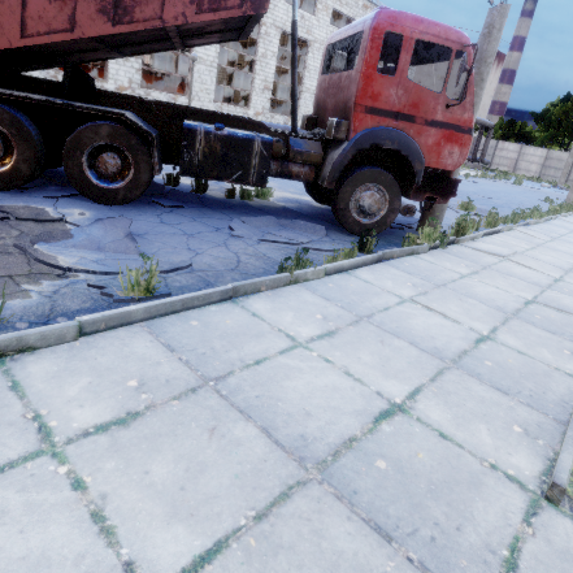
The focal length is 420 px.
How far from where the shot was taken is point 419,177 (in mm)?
7158

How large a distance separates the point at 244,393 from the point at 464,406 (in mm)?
1740

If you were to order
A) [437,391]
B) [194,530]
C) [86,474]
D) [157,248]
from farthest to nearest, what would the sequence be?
[157,248] > [437,391] > [86,474] > [194,530]

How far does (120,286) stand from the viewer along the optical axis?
4151mm

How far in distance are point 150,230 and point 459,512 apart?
5.06 meters

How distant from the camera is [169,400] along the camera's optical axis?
285 centimetres

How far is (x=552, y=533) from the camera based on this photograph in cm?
235

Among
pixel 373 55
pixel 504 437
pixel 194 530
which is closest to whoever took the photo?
pixel 194 530

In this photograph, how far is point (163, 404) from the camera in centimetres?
281

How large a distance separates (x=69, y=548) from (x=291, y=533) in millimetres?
976

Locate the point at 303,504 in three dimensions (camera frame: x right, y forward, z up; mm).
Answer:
(97, 2285, -1135)

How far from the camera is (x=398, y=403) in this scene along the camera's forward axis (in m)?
3.21

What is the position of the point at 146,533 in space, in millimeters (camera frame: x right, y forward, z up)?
(-632, 2029, -1112)

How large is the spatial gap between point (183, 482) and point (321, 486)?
746 millimetres

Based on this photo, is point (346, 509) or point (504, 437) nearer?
point (346, 509)

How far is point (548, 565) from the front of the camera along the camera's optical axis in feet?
7.12

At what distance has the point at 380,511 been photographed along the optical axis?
232 centimetres

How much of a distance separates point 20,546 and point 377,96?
676 centimetres

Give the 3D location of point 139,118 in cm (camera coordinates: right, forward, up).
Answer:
(-233, 659, 271)

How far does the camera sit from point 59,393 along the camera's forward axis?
9.05 feet

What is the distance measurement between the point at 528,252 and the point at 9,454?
976cm

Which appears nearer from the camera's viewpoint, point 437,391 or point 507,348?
point 437,391
